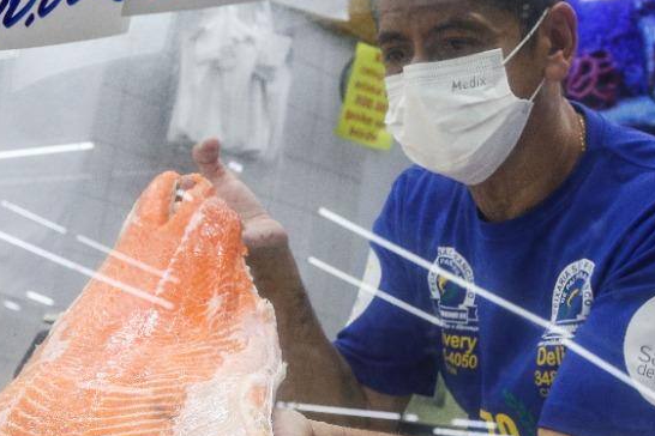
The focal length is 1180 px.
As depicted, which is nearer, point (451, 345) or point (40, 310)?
point (451, 345)

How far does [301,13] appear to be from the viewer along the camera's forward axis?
1.55 metres

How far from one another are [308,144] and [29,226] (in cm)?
50

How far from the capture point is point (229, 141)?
1.58m

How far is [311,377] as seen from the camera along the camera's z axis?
148cm

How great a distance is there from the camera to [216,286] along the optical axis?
62.2 inches

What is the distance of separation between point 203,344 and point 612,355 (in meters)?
0.54

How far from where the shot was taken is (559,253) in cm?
133

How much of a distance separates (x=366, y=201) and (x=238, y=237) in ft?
0.67

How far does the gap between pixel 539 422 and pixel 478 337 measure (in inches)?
5.0

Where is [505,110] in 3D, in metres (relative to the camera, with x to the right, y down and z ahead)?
(0.20, -0.12, 1.33)

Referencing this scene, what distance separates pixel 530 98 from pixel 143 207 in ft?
1.92

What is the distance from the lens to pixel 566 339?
1.29 m

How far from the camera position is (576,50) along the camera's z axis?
1437 millimetres

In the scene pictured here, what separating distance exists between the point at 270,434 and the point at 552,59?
548mm

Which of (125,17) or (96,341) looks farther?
(96,341)

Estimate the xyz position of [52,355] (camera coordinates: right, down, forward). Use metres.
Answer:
(-0.36, 0.18, 1.57)

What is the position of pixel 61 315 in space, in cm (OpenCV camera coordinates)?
(-37, 14, 165)

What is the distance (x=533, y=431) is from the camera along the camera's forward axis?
133 cm

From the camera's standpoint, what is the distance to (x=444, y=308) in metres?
1.41

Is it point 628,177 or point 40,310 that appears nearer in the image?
point 628,177
